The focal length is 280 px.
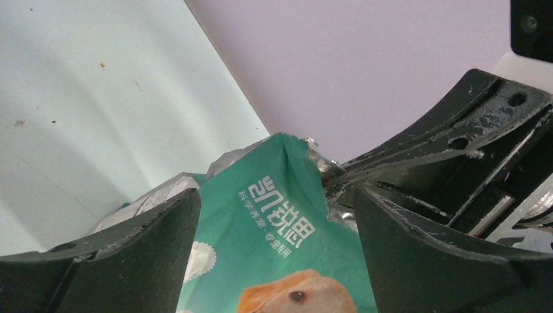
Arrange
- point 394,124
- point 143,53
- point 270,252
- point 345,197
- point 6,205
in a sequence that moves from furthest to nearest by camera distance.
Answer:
1. point 394,124
2. point 143,53
3. point 6,205
4. point 270,252
5. point 345,197

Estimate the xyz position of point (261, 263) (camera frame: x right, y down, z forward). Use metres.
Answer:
(-0.013, 0.079, 0.206)

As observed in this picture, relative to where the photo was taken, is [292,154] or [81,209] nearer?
[292,154]

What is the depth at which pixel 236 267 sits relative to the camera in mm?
212

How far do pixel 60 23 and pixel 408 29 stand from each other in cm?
60.5

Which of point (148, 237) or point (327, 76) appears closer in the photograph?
point (148, 237)

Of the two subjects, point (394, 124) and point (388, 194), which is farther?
point (394, 124)

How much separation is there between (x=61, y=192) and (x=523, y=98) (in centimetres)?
46.2

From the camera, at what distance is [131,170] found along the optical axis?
43.2cm

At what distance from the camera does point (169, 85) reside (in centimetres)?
53.7

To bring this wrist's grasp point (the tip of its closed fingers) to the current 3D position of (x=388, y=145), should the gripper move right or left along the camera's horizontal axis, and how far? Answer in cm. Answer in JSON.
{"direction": "right", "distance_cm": 6.7}

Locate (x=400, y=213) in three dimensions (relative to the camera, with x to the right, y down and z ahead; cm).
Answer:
(4.5, 2.1, 10.3)

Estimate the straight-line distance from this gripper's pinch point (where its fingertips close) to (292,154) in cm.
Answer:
3.3

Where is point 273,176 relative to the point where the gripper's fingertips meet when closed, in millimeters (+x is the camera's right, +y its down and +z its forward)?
(-2, -6, 33)

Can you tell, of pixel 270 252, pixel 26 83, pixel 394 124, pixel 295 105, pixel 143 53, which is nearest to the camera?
pixel 270 252

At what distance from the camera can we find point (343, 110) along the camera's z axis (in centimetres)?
69.2

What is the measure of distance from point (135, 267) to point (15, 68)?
43.3 centimetres

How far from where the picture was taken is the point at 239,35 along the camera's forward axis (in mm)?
708

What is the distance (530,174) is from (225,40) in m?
0.71

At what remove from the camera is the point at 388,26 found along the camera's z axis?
1.856 feet

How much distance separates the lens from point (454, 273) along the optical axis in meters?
0.06

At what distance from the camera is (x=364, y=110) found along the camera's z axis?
67.1 cm

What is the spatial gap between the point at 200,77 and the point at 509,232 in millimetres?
574

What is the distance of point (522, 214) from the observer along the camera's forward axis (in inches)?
5.93

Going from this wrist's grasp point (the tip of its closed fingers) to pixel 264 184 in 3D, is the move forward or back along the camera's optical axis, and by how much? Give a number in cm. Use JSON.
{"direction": "forward", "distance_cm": 3.6}

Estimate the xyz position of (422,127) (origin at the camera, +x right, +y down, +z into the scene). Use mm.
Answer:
(87, -18, 168)

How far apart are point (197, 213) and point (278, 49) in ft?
2.02
